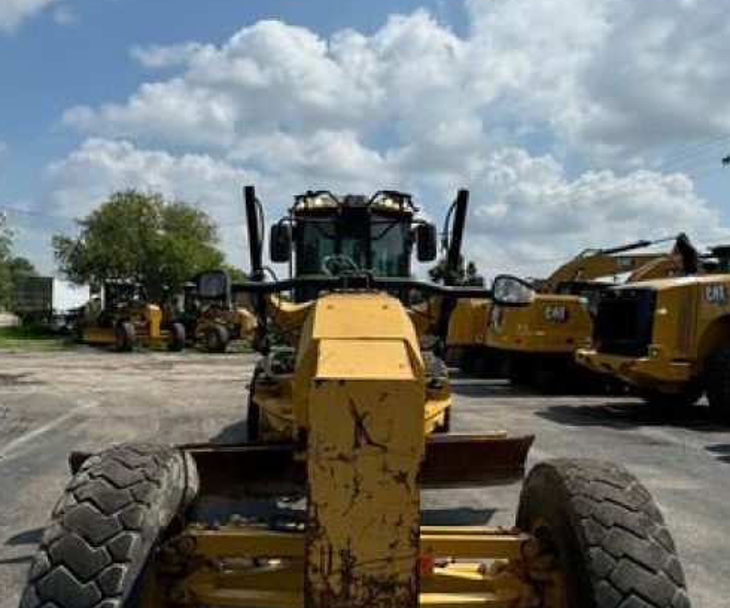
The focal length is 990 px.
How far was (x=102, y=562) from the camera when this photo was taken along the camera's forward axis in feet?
10.7

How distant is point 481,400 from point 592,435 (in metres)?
4.83

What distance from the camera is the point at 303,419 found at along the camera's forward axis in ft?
12.0

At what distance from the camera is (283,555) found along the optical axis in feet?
12.1

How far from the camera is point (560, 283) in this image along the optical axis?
72.1 ft

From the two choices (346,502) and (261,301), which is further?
(261,301)

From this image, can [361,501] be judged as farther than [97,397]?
No

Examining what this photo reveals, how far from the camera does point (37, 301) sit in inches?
2836

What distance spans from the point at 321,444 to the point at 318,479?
105mm

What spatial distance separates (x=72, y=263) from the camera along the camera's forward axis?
2362 inches

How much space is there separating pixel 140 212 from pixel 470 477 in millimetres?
55693

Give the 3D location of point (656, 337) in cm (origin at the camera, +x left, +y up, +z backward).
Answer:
(-435, -50, -1491)

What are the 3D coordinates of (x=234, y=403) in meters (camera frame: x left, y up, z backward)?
(2.15, -1.64, -16.34)

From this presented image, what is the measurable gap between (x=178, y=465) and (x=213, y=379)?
58.6ft

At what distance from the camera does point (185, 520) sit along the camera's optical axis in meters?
4.08

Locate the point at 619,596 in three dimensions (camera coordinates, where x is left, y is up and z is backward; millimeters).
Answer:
(-848, -977, -3331)

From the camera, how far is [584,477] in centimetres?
380

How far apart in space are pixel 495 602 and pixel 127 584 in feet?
4.25

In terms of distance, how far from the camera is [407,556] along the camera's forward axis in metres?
3.03

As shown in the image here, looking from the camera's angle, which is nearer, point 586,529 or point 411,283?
point 586,529

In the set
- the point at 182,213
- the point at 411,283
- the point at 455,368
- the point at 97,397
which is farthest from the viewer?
the point at 182,213

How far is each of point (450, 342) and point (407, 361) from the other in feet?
70.3

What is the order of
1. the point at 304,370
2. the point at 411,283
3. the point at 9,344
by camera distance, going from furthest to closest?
1. the point at 9,344
2. the point at 411,283
3. the point at 304,370
